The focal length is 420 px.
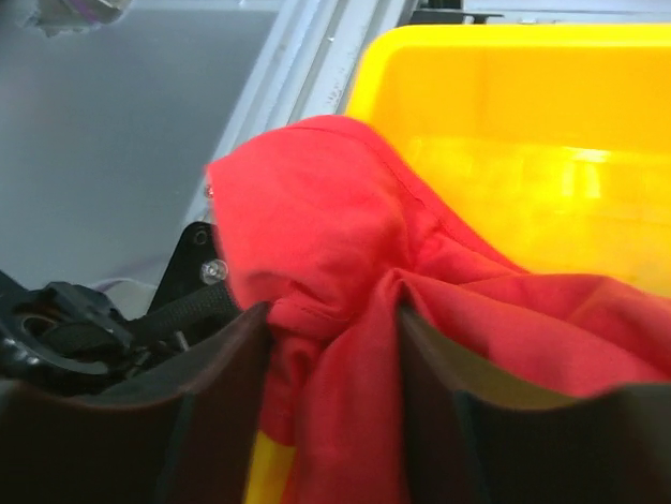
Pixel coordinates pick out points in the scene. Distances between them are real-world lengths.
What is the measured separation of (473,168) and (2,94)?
400 millimetres

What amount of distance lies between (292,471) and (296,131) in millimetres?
115

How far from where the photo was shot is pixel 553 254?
7.52 inches

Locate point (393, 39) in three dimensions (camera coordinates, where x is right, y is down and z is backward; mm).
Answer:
(25, -91, -180)

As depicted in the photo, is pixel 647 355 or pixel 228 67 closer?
pixel 647 355

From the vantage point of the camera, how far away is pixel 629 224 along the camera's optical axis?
187 mm

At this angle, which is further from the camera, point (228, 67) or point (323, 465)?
point (228, 67)

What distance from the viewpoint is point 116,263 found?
0.263 meters

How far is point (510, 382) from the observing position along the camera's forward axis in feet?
0.257

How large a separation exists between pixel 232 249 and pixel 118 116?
241 millimetres

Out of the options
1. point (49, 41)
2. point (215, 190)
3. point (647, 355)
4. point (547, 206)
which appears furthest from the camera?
point (49, 41)

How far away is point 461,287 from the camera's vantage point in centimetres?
13.3

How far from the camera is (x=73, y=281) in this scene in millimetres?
267

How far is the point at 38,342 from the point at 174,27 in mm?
303

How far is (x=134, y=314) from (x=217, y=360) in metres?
0.183

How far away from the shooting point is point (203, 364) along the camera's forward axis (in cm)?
8.8

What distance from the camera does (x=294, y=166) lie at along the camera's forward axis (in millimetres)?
143

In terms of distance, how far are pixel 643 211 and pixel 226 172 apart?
18.1cm

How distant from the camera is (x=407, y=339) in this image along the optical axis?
0.380ft

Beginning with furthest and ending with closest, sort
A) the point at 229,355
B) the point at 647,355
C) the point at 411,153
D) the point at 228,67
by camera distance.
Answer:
the point at 228,67 > the point at 411,153 > the point at 647,355 > the point at 229,355

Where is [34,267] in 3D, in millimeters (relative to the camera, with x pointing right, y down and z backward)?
(-203, 11, -281)

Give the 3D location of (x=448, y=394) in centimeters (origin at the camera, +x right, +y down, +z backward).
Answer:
(2.0, 2.6, -7.6)

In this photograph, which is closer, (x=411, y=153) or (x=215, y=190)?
(x=215, y=190)
